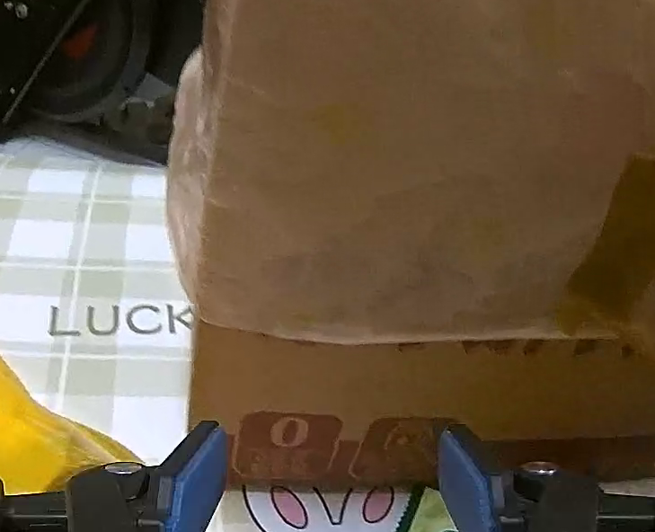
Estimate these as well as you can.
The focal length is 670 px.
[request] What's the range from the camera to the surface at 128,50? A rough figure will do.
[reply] around 1.13 metres
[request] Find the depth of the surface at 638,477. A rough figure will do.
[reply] around 0.29 metres
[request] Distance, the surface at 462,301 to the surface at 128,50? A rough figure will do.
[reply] around 1.10 metres
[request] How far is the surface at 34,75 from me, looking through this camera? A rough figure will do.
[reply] around 1.20 metres
